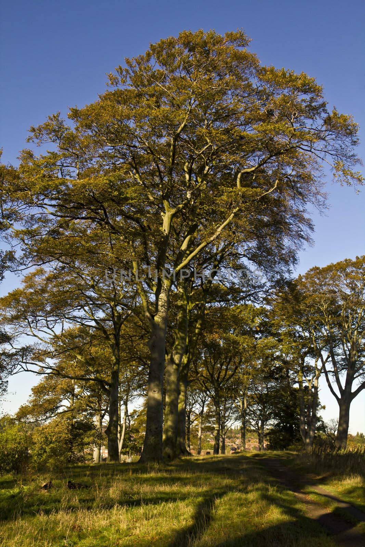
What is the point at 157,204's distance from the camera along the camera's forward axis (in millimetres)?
17688

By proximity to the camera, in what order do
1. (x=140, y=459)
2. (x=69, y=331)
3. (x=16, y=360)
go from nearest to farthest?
(x=140, y=459) < (x=16, y=360) < (x=69, y=331)

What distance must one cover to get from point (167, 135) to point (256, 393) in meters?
38.1

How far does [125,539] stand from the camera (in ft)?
17.7

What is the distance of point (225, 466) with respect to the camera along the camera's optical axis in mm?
14961

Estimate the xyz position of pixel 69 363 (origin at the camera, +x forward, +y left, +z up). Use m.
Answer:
(30.55, 9.31, -7.41)

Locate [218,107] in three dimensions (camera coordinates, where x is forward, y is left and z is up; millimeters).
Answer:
(16297, -1581, 7295)

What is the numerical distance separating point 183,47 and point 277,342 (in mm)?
22251

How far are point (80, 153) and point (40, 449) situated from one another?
17.9 metres

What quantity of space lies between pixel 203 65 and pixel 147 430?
15.4 meters

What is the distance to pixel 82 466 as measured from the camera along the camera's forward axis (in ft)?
46.6

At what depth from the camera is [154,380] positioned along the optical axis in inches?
583

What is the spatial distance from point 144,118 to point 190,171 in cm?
415

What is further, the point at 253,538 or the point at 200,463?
the point at 200,463

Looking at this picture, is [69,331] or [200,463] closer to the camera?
[200,463]

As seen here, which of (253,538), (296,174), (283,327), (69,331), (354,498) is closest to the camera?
(253,538)

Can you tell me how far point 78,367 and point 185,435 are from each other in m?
10.0

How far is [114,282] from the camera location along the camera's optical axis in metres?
21.2

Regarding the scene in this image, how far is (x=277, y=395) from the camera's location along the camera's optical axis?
1784 inches

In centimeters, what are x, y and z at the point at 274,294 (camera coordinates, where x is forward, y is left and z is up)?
(2097, -521, -117)

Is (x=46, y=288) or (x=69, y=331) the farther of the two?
(x=69, y=331)

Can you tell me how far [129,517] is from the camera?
6195 millimetres

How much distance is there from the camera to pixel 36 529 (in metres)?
5.54
